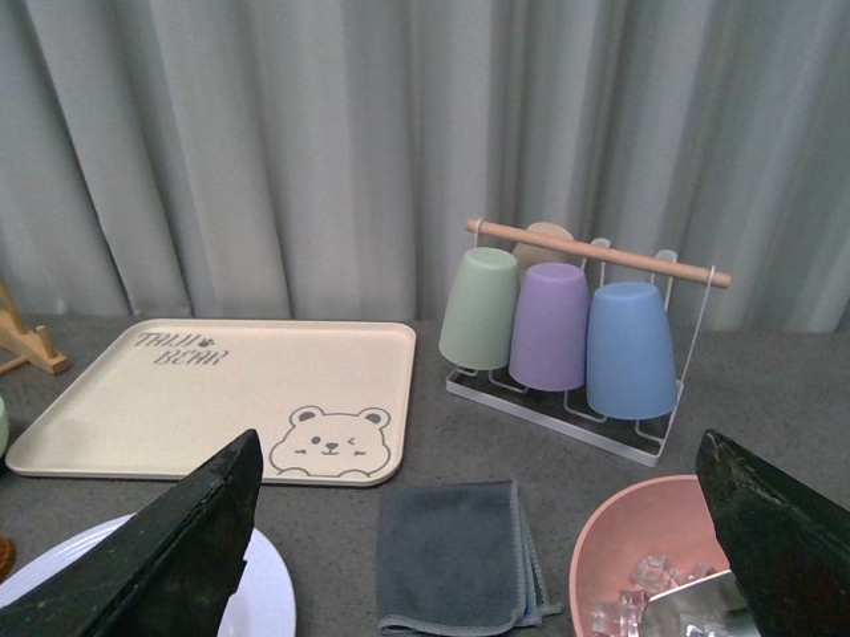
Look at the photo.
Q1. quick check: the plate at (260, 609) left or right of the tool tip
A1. Left, as far as I can tell.

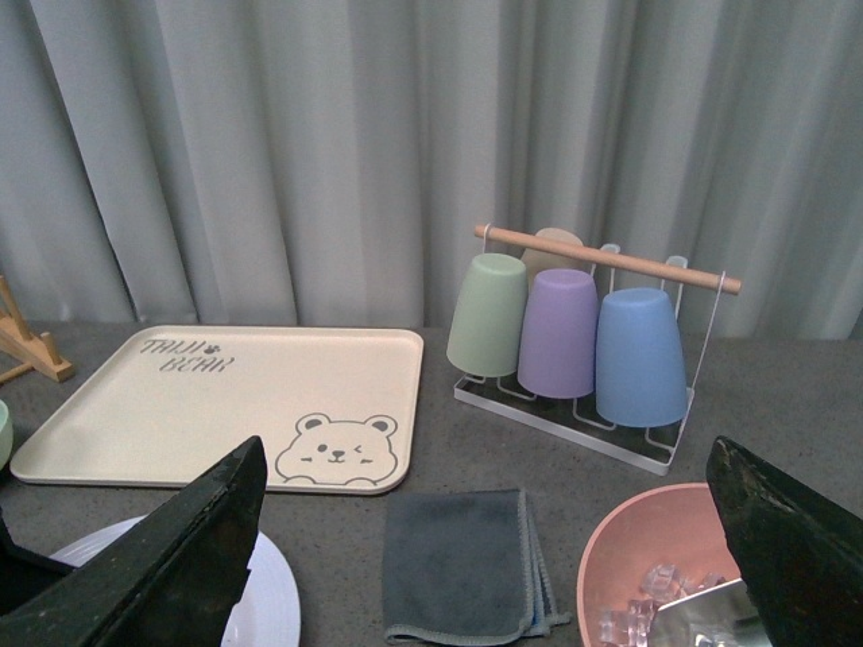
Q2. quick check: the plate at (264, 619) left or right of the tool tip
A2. Left, as far as I can tell.

